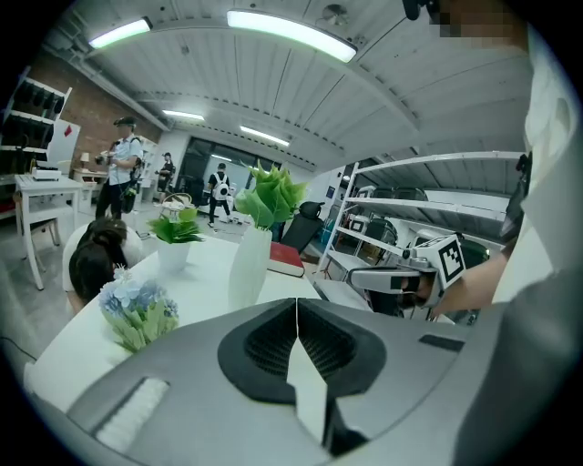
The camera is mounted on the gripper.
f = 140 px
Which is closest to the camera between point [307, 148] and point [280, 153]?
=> point [307, 148]
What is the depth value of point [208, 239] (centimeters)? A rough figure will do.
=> 63 centimeters
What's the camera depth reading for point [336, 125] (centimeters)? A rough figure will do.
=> 227 centimeters
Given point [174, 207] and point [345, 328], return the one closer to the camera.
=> point [345, 328]
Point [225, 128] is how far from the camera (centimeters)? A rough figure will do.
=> 352 centimeters
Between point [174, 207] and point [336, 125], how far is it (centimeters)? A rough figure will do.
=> 346 centimeters
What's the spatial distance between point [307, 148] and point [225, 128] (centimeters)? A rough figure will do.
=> 271 centimeters
